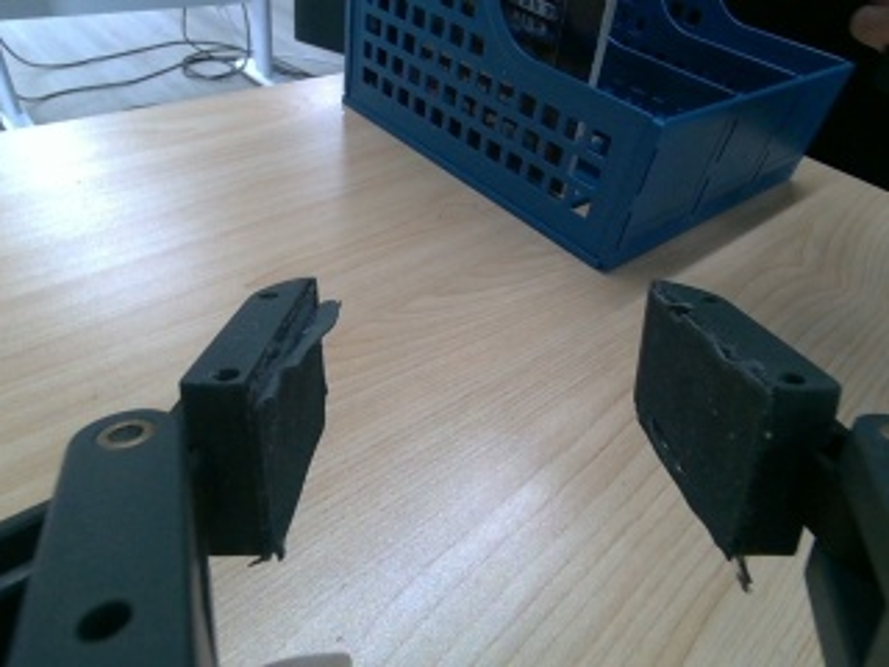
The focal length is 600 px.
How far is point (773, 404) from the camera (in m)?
0.074
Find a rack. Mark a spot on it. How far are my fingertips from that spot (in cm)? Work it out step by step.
Where the fingertips would meet: at (499, 368), depth ≈ 11.2 cm
Rack: at (607, 126), depth ≈ 29.8 cm
Forward = object depth − fingertip depth = 29.8 − 11.2 = 18.6 cm
Right of the fingertips ≈ 7.2 cm
Down from the fingertips ≈ -10.9 cm
Straight-line distance = √(forward² + right² + down²) = √(18.6² + 7.2² + (-10.9)²) = 22.7 cm
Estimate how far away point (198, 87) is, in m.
1.802
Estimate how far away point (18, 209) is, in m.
0.305
